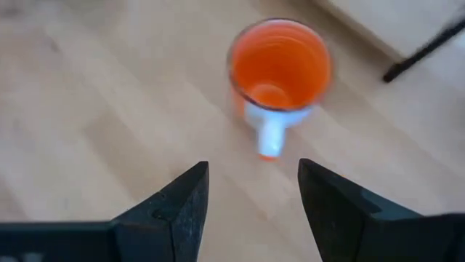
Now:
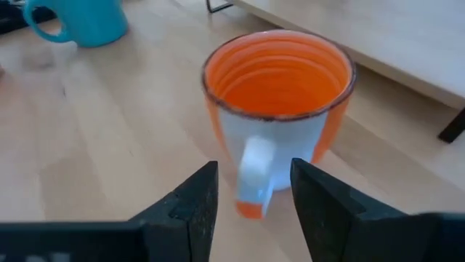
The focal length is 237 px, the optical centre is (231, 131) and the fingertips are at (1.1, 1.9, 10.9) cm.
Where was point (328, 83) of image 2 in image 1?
[315, 67]
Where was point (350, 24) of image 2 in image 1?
out of view
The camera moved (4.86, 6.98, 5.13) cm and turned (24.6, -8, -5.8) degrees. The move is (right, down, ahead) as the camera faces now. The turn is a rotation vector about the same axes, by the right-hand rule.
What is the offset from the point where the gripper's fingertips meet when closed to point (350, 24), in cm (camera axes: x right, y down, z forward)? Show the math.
Same point in image 1: out of view, so can't triangulate
Estimated depth ≈ 28.0 cm
Right of the camera ≈ 14.2 cm
Down from the camera ≈ -12.7 cm
From the fingertips = (right, down, depth) − fingertips = (14.2, -12.7, 28.0) − (1.1, 1.9, 10.9) = (13.1, -14.6, 17.1) cm
Between the fingers? no
